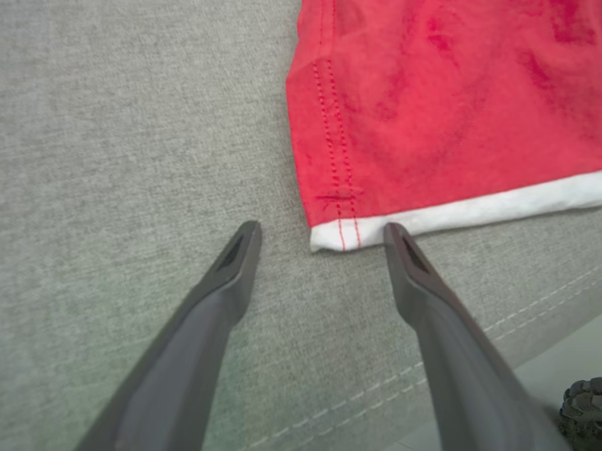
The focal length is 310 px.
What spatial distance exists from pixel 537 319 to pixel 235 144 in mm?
134

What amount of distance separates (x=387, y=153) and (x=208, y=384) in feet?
0.28

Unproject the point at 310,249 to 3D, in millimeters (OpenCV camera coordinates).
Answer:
(3, 8, 104)

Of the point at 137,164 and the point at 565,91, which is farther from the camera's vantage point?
the point at 565,91

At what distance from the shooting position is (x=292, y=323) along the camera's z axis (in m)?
0.10

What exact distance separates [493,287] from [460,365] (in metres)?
0.07

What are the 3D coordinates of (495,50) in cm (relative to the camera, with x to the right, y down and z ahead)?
(8.1, -7.3, 12.0)

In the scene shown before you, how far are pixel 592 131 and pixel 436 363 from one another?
13.3cm

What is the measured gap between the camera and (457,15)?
117mm

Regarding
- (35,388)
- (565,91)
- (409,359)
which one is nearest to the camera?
(35,388)

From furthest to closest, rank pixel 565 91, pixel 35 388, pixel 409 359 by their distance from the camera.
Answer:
pixel 565 91 → pixel 409 359 → pixel 35 388

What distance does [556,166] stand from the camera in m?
0.12

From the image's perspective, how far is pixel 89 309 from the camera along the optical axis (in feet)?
0.28

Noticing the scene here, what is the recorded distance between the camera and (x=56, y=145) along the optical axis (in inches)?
3.89

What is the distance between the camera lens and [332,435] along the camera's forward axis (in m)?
0.09

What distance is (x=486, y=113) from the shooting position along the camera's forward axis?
116 millimetres

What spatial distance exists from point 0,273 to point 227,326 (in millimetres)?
66

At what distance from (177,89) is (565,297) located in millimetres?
176

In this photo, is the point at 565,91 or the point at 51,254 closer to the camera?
the point at 51,254

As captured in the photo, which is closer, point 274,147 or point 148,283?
point 148,283

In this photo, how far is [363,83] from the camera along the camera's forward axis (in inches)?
3.97

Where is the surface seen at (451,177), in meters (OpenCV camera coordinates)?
(0.056, -0.018, 0.111)

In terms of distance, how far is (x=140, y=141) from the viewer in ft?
0.34
